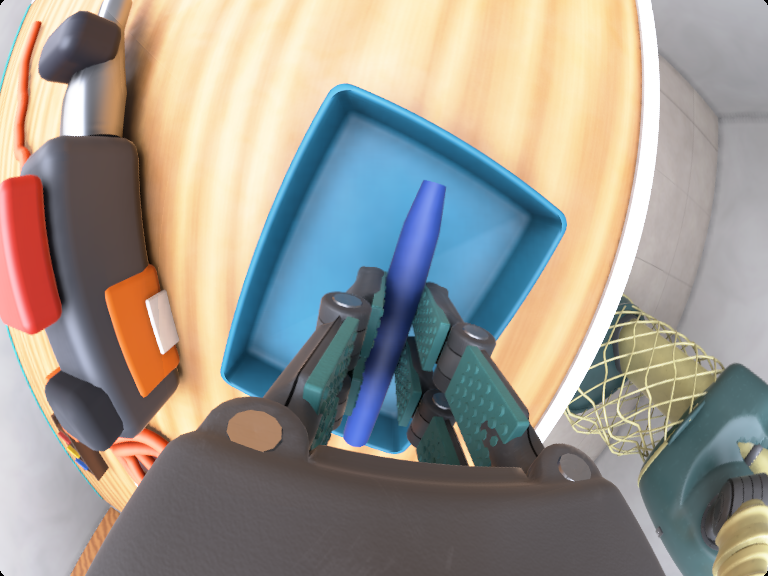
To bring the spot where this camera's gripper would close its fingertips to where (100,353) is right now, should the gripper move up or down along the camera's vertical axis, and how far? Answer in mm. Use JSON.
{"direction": "down", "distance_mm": 27}

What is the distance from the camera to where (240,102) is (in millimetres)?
168

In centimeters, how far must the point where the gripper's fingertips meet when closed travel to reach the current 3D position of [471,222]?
11.1

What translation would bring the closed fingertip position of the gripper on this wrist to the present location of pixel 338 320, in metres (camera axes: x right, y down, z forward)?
(-0.015, -0.014, -0.051)

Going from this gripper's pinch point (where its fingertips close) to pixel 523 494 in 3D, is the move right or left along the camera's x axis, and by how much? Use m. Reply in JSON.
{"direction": "right", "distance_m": 0.018}

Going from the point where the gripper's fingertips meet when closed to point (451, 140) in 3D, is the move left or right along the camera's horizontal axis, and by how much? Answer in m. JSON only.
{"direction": "right", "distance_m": 0.033}

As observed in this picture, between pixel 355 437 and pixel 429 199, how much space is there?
13.4 centimetres

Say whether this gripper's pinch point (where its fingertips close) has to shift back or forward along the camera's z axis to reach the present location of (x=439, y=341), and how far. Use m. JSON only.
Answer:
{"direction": "back", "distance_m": 0.031}

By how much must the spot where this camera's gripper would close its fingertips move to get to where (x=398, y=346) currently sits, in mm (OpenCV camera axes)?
(4, 4, 4)

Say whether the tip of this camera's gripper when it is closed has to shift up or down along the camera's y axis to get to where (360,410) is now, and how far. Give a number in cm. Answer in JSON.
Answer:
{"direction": "down", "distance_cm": 4.3}

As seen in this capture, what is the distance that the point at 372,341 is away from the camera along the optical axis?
9.6 cm

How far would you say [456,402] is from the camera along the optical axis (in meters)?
0.08

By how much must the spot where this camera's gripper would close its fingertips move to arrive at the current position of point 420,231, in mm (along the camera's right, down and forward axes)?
(11, -45, -15)

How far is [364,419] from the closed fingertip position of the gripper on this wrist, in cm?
5.4

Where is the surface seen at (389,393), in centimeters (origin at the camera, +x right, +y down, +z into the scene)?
(0.5, 9.3, 24.1)

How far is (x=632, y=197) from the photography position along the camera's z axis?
7.07 inches

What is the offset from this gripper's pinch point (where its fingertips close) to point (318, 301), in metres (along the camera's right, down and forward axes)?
(-0.052, -0.013, 0.086)

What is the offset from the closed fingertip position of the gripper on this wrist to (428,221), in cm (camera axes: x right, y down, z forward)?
(1.5, -4.9, -1.5)

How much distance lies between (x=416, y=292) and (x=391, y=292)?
0.01 metres
